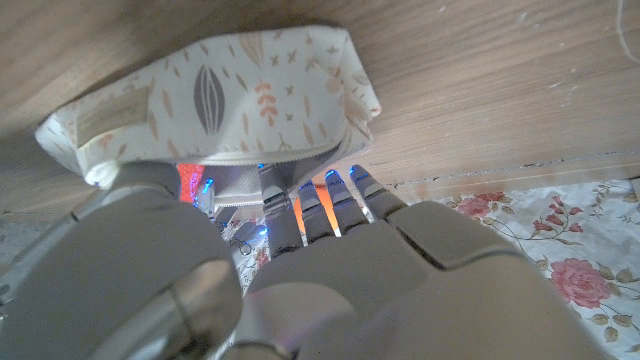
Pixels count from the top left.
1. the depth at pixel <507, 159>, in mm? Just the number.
266
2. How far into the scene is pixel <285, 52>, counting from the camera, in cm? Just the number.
8.2
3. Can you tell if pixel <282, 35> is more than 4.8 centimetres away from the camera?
yep
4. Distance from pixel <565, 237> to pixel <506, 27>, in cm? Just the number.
57.2
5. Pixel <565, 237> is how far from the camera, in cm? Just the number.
44.4
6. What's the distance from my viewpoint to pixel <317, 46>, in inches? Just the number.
3.2
